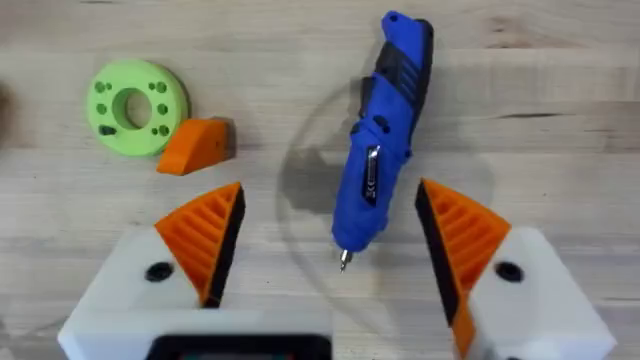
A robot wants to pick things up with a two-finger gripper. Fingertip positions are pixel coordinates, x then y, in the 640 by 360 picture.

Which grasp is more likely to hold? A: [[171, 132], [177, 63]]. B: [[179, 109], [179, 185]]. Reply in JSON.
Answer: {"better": "B", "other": "finger_hits_object"}

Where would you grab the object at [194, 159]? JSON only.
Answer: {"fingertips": [[182, 181], [189, 112]]}

